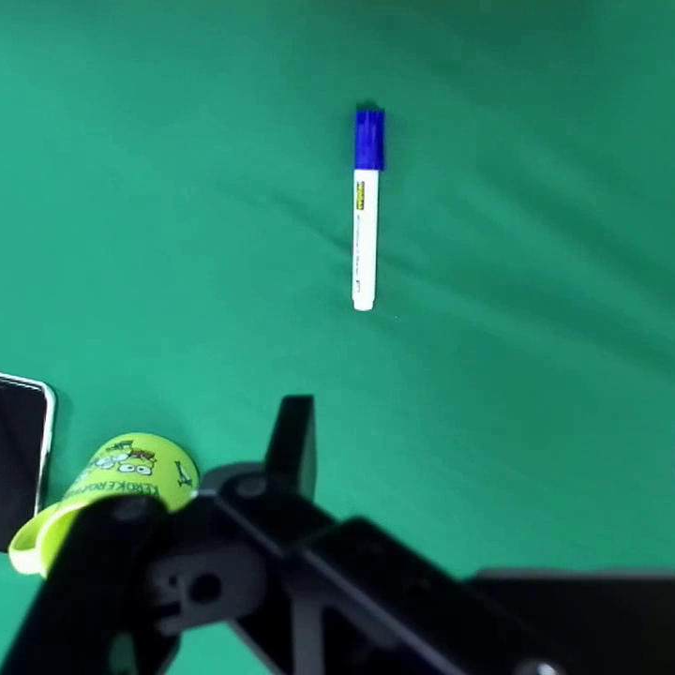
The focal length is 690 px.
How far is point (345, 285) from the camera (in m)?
0.486
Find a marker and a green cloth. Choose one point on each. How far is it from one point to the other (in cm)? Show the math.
Marker: at (365, 215), depth ≈ 45.8 cm
Green cloth: at (568, 113), depth ≈ 45.4 cm
Offset in the image plane ≈ 15.0 cm
Depth offset = 45.8 − 45.4 = 0.4 cm
Total distance = √(offset in the image plane² + depth offset²) = √(15.0² + 0.4²) = 15.0 cm
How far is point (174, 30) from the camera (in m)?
0.426
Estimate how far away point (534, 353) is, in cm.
51.0
